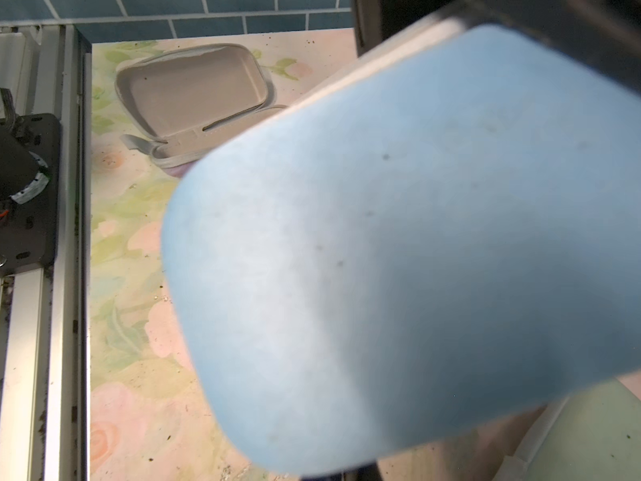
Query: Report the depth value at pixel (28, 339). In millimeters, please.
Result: 243 mm
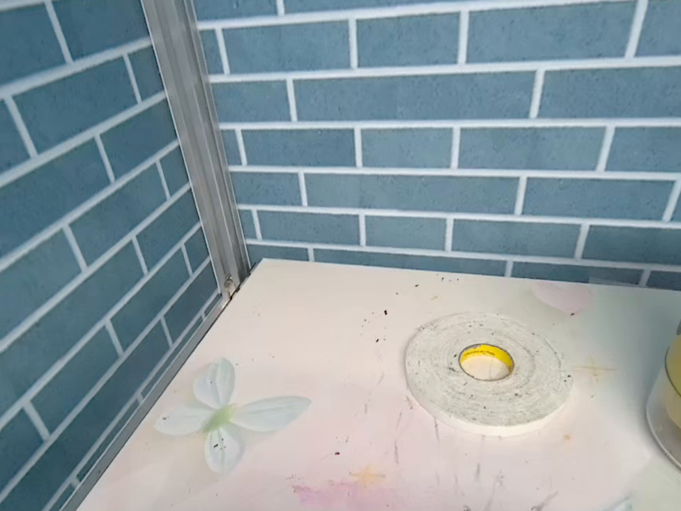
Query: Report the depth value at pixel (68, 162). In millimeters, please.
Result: 381 mm
